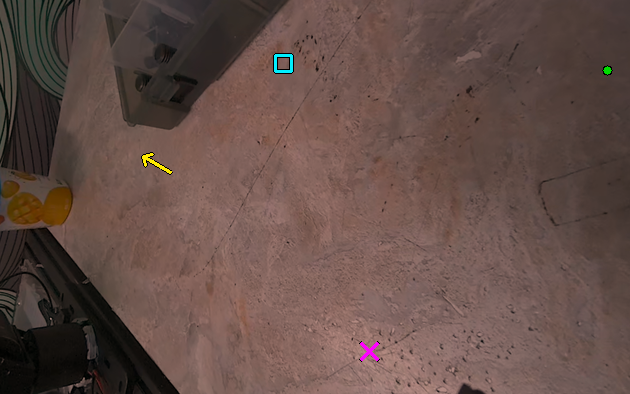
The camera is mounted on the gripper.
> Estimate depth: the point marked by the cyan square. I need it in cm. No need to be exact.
Roughly 29 cm
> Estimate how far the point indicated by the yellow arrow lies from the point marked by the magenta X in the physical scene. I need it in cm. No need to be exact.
Roughly 30 cm
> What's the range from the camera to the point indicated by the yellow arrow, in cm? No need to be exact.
Roughly 39 cm
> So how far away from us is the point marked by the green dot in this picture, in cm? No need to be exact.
Roughly 18 cm
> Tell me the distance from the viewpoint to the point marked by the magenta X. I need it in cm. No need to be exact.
Roughly 23 cm
